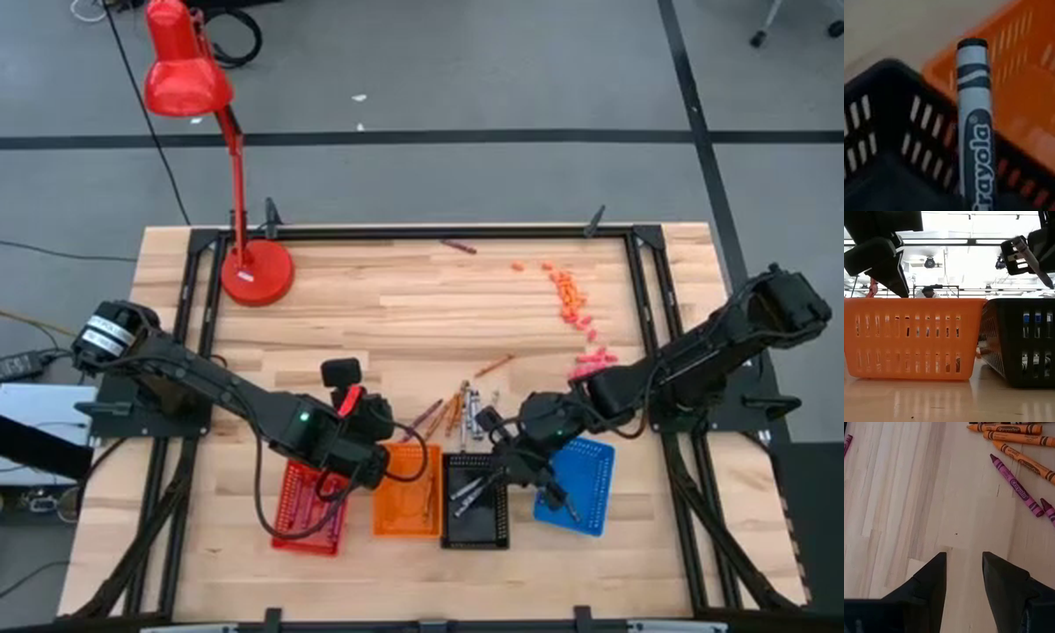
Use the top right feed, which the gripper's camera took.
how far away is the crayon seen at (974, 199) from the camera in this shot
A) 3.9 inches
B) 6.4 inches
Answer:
A) 3.9 inches
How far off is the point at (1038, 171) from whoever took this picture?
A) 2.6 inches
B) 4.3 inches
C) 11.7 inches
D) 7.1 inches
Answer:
D) 7.1 inches
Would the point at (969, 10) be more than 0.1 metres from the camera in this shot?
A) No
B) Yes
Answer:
B) Yes
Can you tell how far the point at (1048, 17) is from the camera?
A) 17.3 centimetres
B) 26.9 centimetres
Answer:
B) 26.9 centimetres
